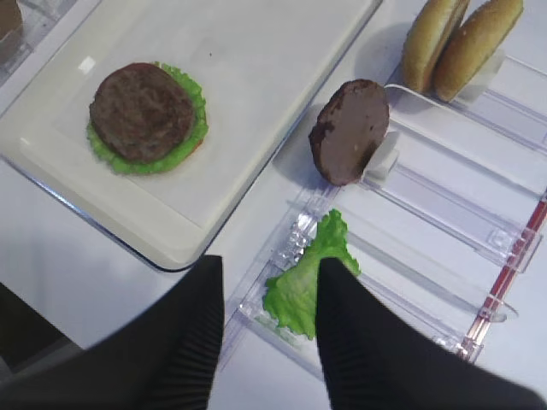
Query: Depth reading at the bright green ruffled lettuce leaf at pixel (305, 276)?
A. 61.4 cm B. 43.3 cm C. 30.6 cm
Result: C
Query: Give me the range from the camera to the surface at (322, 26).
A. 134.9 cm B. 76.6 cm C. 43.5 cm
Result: C
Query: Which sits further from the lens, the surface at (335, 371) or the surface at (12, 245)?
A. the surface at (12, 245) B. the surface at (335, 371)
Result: A
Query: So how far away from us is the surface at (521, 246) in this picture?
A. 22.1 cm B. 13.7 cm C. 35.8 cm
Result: C
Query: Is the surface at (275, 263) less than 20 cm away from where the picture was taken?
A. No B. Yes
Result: A
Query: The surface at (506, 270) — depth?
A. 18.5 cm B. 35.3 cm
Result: B
